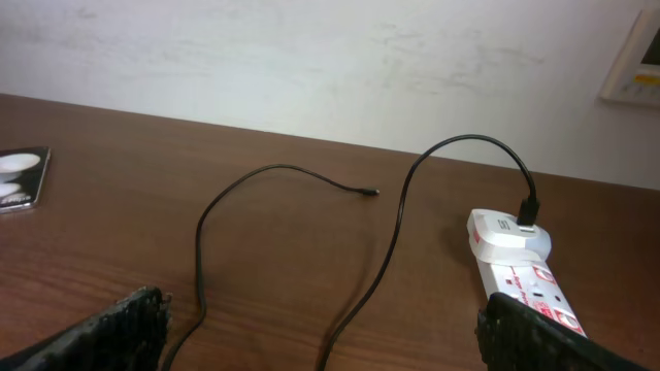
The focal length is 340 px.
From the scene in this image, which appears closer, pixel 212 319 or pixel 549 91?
pixel 212 319

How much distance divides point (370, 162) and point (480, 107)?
20.5 centimetres

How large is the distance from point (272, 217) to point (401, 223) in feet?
0.53

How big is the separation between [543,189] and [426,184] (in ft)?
0.67

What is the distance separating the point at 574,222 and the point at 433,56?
321 mm

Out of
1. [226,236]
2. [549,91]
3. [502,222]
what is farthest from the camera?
[549,91]

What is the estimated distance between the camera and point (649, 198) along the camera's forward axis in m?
0.55

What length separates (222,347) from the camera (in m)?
0.26

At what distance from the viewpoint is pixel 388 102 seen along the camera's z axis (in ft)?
1.91

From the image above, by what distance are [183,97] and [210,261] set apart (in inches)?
16.42

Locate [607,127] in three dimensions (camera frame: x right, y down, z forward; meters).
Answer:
(0.461, -0.094, 0.543)

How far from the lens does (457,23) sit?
50.8cm

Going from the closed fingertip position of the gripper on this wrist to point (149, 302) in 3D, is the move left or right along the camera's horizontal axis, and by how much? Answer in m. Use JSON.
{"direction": "left", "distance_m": 0.046}

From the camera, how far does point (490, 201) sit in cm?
49.2

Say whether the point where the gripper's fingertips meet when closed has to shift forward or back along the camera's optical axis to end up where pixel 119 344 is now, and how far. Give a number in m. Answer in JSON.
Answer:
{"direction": "back", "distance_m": 0.020}

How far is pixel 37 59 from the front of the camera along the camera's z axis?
646 mm

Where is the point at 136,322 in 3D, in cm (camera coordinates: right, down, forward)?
(-4.6, 3.3, 8.1)

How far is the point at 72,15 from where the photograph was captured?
1.952ft

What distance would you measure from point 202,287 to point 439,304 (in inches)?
8.78

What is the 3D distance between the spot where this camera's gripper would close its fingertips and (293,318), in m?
0.21

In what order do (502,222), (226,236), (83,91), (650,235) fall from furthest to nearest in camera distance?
(83,91)
(650,235)
(226,236)
(502,222)

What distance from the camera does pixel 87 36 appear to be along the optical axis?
609mm

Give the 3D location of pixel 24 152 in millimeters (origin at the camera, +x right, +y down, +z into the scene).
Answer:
(-440, -48, 482)

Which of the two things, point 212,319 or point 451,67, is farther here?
point 451,67

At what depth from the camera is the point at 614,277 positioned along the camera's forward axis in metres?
0.37

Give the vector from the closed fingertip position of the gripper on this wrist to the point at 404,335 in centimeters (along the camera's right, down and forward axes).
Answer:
(6.6, 9.4, 18.9)

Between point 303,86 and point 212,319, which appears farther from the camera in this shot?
point 303,86
